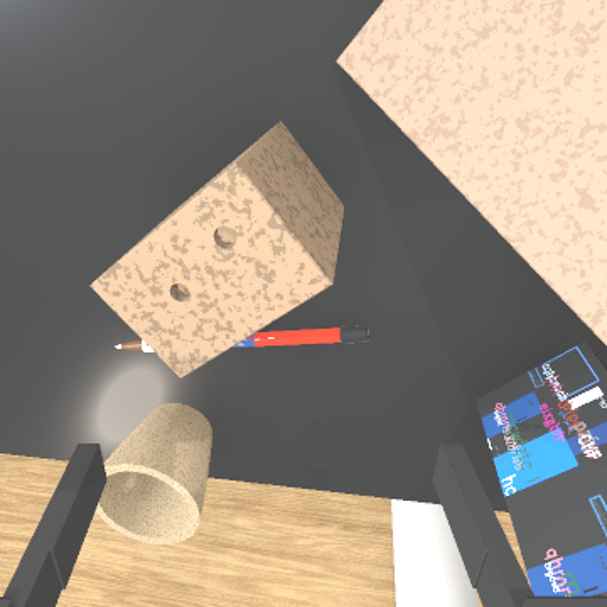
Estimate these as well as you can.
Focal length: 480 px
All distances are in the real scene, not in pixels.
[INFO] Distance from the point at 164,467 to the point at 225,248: 0.130 meters
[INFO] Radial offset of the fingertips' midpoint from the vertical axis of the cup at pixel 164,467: 0.133 meters
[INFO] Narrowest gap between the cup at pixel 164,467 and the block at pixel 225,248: 0.075 meters
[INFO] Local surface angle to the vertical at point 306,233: 0°
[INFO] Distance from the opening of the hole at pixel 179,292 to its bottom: 0.006 meters
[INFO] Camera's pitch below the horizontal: 61°
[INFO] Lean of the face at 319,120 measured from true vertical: 90°
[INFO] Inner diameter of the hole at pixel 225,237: 0.007 meters
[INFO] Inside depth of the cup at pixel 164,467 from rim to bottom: 0.047 meters
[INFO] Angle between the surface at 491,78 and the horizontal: 34°
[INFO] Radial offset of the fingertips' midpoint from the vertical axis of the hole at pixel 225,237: 0.044 meters
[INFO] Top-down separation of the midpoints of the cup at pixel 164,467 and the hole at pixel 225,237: 0.159 meters
